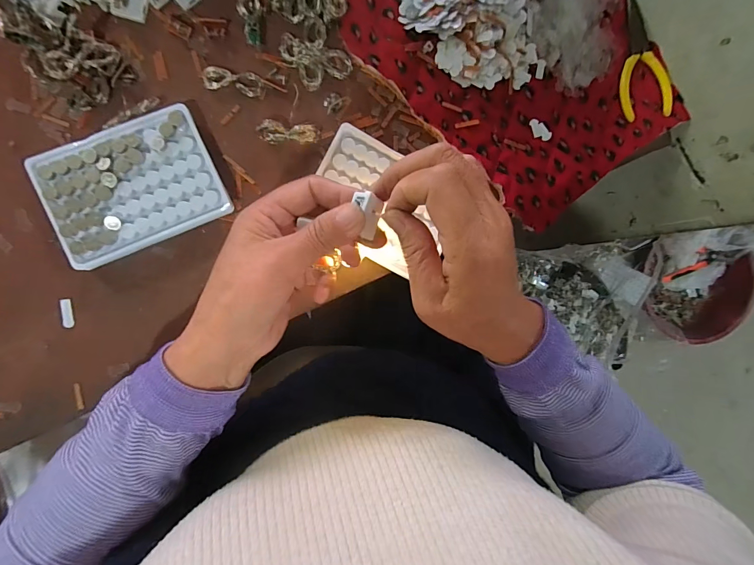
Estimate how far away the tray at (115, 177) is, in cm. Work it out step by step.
Edge pixels: (49, 218), (209, 153)
Actual span ~ 14.3 cm
Span in pixels = sqrt((209 - 49)**2 + (218 - 153)**2) = 173 px
Focal length ~ 370 px
Depth = focal length * actual span / span in pixels = 370 * 14.3 / 173 = 30.6 cm
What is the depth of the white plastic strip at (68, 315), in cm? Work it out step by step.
Edge pixels: (65, 298), (69, 329)
Actual span ~ 2.6 cm
Span in pixels = sqrt((69 - 65)**2 + (329 - 298)**2) = 31 px
Depth = focal length * actual span / span in pixels = 370 * 2.6 / 31 = 31.0 cm
